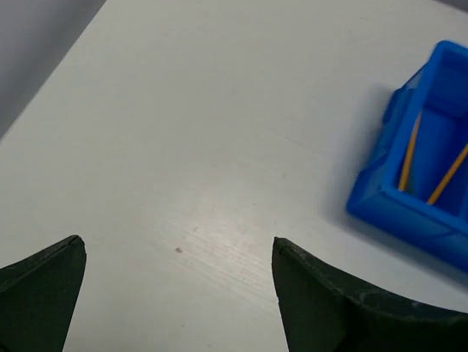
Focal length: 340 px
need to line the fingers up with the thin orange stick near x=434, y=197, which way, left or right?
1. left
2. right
2
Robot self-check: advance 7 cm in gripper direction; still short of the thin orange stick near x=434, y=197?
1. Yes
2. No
1
